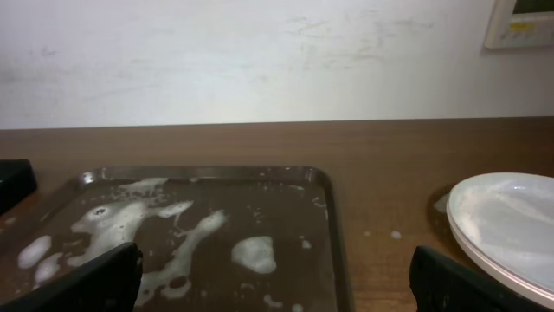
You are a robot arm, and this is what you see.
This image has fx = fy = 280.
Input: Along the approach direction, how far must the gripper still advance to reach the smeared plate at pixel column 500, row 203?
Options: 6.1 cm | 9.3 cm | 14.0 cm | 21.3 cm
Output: 21.3 cm
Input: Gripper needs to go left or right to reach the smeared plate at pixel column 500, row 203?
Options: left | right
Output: right
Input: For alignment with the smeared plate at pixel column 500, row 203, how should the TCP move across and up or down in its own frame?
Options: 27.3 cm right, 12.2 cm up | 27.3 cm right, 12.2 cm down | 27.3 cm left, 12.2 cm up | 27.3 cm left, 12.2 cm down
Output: 27.3 cm right, 12.2 cm down
